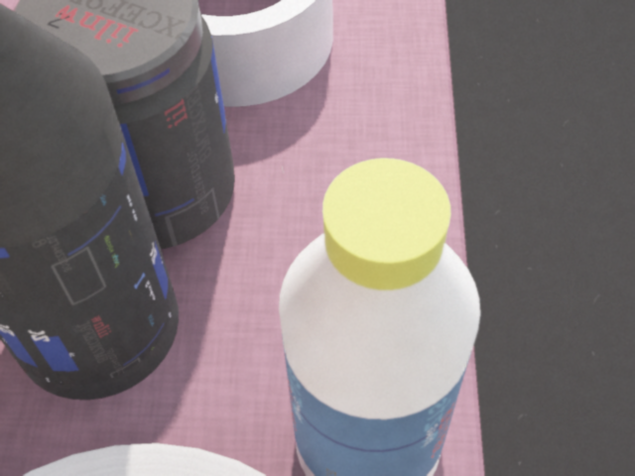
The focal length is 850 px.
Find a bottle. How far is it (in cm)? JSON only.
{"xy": [377, 326], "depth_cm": 21.3}
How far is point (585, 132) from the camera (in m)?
1.529
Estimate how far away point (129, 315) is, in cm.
30.6
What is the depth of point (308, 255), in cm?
23.2
